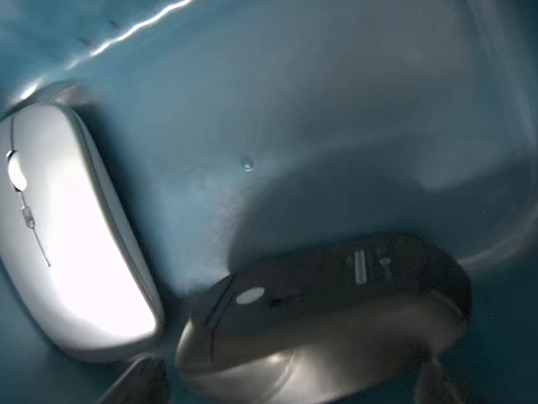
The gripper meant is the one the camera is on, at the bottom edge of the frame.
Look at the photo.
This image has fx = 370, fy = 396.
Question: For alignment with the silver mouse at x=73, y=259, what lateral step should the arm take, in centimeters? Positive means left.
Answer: 8.9

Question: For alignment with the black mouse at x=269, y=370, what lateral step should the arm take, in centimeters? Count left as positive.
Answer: 0.9

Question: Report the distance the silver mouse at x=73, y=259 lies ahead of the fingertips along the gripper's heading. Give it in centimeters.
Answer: 5.4

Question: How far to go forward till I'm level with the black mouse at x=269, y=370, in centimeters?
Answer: 1.0

